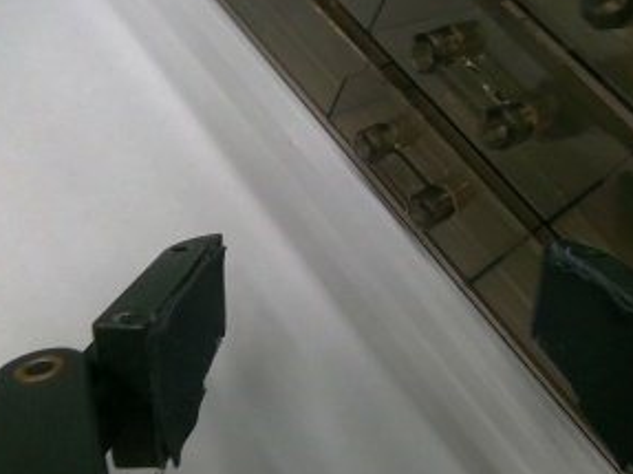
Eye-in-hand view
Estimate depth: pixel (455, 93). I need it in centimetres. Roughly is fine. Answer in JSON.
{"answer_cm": 11}
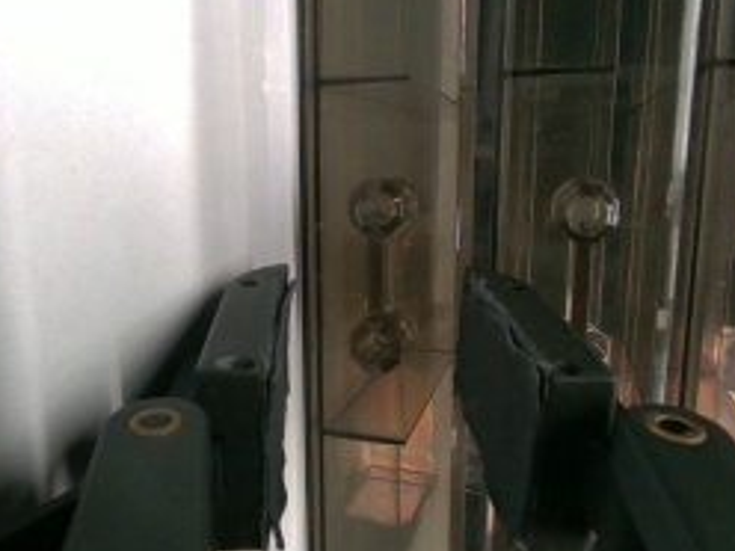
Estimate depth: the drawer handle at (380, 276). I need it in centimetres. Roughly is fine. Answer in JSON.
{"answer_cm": 12}
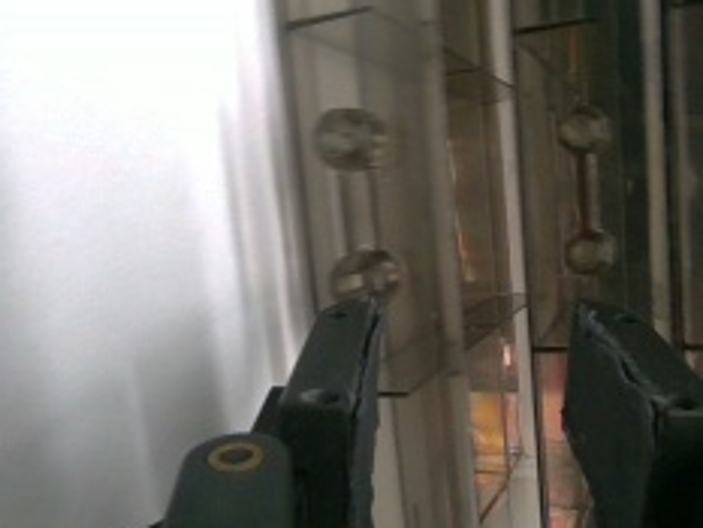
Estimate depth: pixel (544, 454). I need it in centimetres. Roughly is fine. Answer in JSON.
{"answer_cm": 15}
